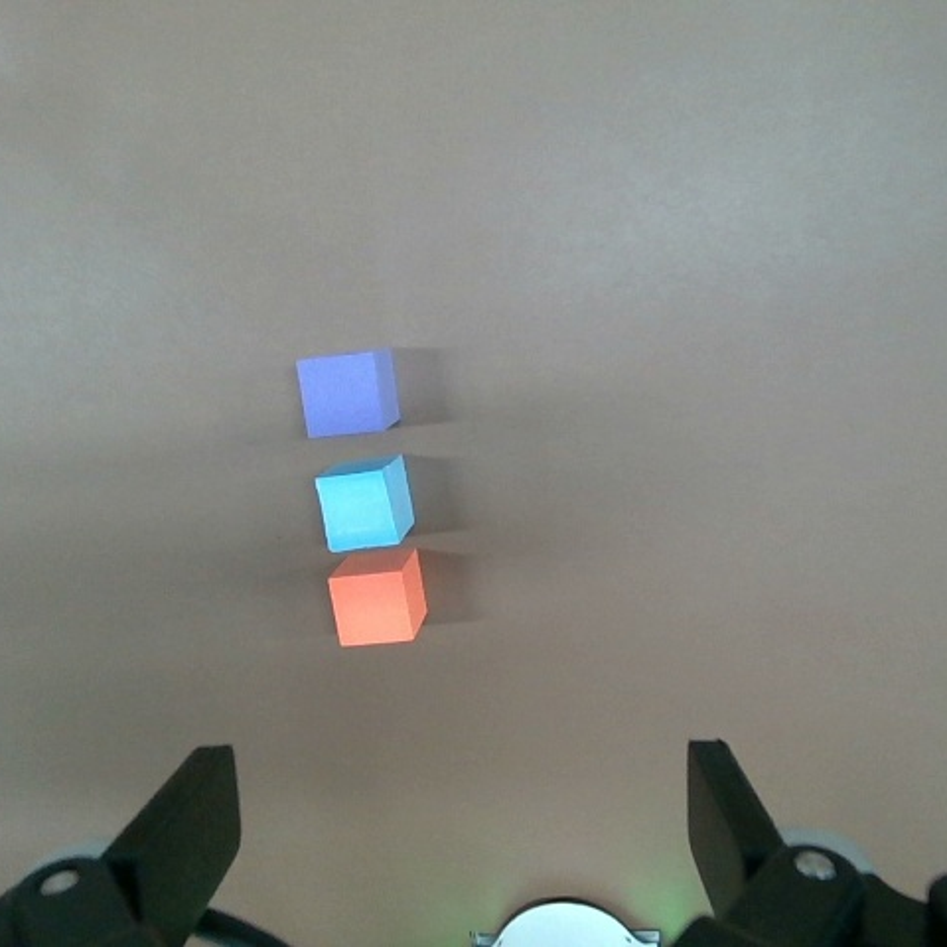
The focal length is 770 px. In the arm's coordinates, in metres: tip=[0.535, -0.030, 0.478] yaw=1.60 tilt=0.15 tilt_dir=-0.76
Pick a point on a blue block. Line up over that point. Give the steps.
Blue block: at (348, 393)
Going straight down, the gripper lands at: (555, 423)
Error right in the image ≈ -0.153 m
Error up in the image ≈ 0.030 m
Image right, in the arm's axes = (cos(yaw), sin(yaw)) = (cos(1.60), sin(1.60)) = (-0.029, 1.000)
Image up, in the arm's axes = (-sin(yaw), cos(yaw)) = (-1.000, -0.029)
Move = error right × image right + error up × image up = -0.153 × (-0.029, 1.000) + 0.030 × (-1.000, -0.029) = (-0.026, -0.154) m
Target = tip + move = (0.535, -0.030) + (-0.026, -0.154) = (0.509, -0.184) m
Length of the move = √((-0.026)² + (-0.154)²) = 0.156 m
Lined up before the move (within 0.02 m)? 0.156 ≥ 0.02, so no
